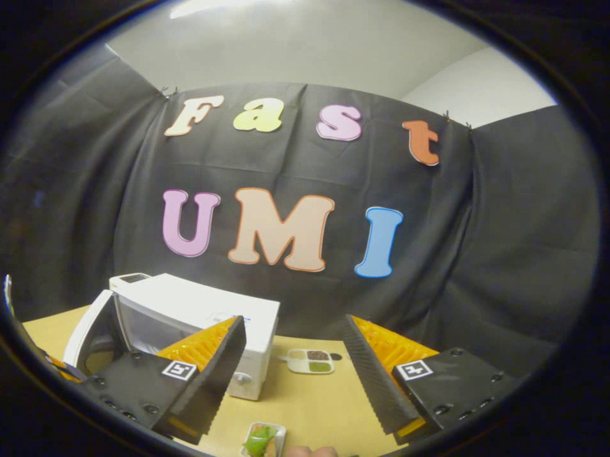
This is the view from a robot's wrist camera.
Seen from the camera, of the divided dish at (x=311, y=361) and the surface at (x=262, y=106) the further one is the surface at (x=262, y=106).
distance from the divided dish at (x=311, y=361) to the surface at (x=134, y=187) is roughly 1220 millimeters
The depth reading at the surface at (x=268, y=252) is 769 millimeters.
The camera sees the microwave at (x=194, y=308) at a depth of 430 millimeters.
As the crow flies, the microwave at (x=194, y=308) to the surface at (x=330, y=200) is 629 millimeters.
